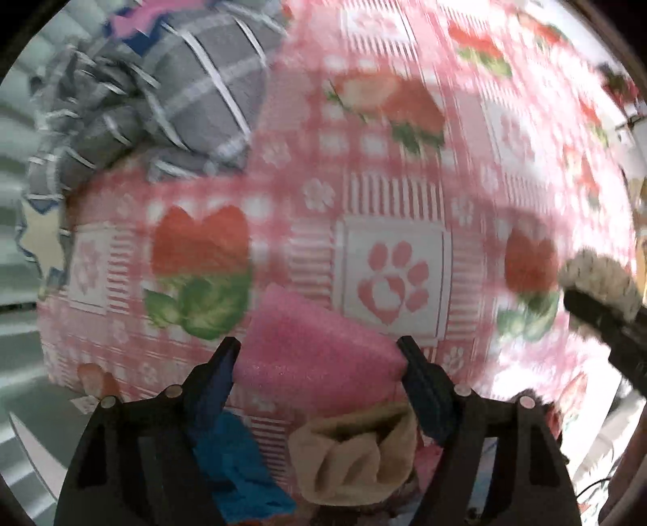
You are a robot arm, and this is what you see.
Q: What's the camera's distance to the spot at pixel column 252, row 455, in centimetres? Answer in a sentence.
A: The spot at pixel column 252, row 455 lies at roughly 12.2 cm from the camera.
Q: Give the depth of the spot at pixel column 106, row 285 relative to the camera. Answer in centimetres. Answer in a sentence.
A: Seen from the camera, the spot at pixel column 106, row 285 lies at a depth of 14.1 cm.
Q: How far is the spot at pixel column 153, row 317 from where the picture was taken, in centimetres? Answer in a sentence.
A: From the viewpoint of this photo, the spot at pixel column 153, row 317 is 13.6 cm away.
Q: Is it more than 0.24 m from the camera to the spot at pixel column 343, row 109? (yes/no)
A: No.
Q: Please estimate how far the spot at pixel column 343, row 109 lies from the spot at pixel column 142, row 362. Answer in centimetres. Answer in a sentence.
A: The spot at pixel column 142, row 362 lies at a distance from the spot at pixel column 343, row 109 of about 22.0 cm.
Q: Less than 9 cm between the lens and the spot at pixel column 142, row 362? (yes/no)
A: No.
